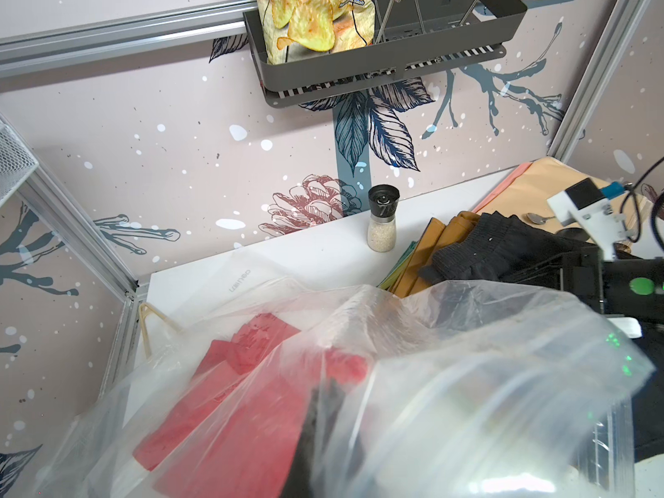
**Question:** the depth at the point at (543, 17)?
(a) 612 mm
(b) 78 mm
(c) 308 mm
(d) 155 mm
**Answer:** (a)

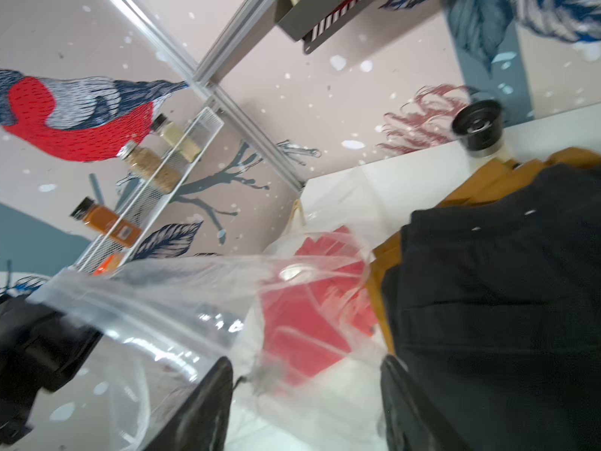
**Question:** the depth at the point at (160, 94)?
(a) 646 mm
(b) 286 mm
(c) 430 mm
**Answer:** (a)

